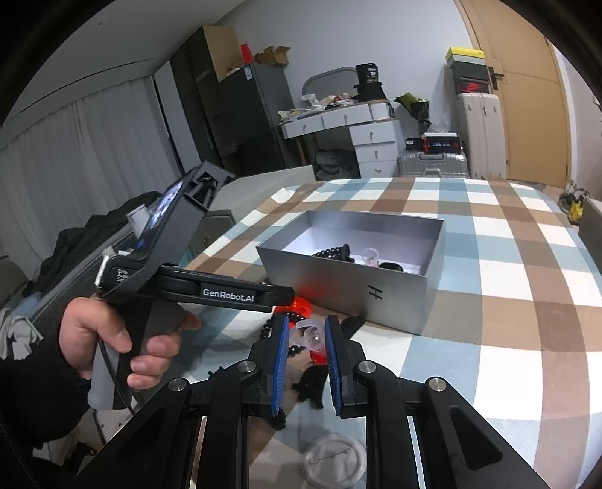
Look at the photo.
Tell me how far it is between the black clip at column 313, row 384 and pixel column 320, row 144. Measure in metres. approximately 2.382 metres
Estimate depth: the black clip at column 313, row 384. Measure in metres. approximately 0.158 metres
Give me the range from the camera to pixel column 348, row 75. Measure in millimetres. approximately 1552 millimetres
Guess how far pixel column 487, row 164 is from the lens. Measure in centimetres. approximately 111.4 centimetres
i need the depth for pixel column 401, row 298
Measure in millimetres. approximately 167 millimetres
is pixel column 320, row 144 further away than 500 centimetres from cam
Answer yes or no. no
